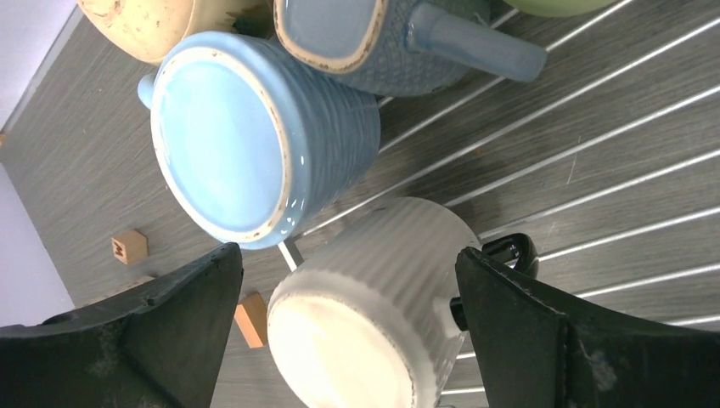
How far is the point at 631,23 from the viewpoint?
0.583ft

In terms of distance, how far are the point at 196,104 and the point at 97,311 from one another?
0.112m

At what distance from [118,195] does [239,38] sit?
1.437 ft

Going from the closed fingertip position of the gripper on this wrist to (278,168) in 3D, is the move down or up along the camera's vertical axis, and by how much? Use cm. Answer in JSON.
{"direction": "up", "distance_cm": 3.5}

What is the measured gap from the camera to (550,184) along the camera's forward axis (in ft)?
0.715

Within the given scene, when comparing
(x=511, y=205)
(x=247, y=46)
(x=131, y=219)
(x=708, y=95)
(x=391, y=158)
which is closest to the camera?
(x=247, y=46)

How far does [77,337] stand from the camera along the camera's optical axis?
0.198 feet

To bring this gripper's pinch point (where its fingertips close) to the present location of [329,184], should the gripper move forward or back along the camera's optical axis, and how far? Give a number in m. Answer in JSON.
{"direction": "forward", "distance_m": 0.023}

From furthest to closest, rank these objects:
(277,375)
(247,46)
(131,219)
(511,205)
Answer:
1. (131,219)
2. (277,375)
3. (511,205)
4. (247,46)

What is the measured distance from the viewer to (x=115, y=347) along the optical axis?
7.0cm

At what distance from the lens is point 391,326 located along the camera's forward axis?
132mm

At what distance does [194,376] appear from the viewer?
104 mm

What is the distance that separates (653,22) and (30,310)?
0.994m

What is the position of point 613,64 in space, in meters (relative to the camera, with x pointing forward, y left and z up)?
(0.186, -0.132, 0.074)

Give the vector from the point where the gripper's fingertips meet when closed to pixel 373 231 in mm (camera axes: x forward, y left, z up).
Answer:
(24, -11, 7)

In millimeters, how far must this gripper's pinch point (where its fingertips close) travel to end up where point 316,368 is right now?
52

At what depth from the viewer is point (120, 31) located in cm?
17.6

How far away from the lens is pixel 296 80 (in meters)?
0.147

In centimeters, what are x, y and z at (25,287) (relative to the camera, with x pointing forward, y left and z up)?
(71.6, 65.2, -15.6)

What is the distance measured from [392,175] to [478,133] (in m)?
0.068

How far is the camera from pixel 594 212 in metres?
0.211

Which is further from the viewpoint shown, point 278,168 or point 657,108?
point 657,108

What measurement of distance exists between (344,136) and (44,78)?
1.789 ft

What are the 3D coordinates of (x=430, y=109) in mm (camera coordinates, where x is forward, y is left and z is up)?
(241, -49, 65)

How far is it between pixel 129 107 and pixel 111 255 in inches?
10.16

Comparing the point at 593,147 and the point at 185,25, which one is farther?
the point at 593,147
